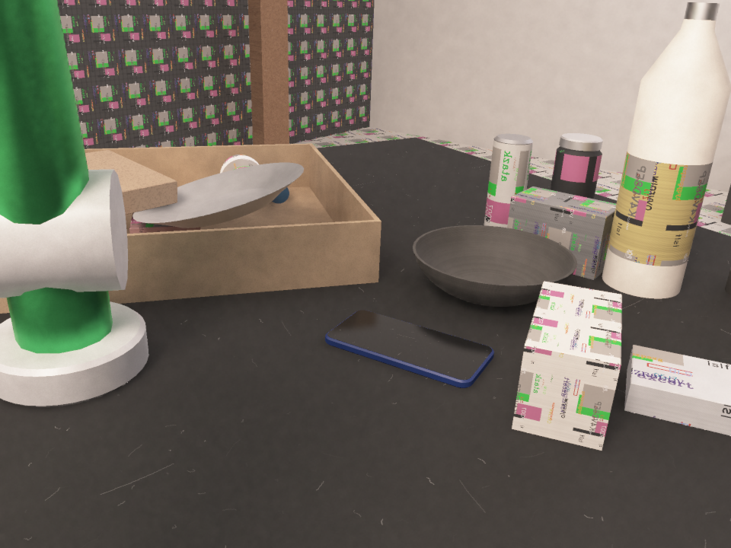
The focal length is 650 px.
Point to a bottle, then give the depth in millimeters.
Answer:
(668, 160), 677 millimeters

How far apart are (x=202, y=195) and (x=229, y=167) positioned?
0.101 meters

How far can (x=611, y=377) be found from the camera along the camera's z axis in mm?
459

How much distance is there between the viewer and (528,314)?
688mm

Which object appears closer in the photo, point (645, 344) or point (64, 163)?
point (64, 163)

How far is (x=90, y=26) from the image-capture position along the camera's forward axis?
2.931 m

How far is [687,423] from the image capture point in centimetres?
51.5

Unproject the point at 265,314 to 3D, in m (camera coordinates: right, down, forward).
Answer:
(-0.103, 0.042, 0.667)

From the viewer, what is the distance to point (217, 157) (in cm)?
103.4

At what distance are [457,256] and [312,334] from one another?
0.241 m

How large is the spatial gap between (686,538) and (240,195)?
2.085 feet

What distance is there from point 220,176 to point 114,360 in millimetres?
436

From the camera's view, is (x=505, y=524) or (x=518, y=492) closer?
(x=505, y=524)

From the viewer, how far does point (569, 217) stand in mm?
771

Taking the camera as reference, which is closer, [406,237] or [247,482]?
[247,482]

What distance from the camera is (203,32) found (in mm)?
3420

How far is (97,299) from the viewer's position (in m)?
0.527

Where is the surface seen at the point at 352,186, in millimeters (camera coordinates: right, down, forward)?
(-22, -152, 1118)
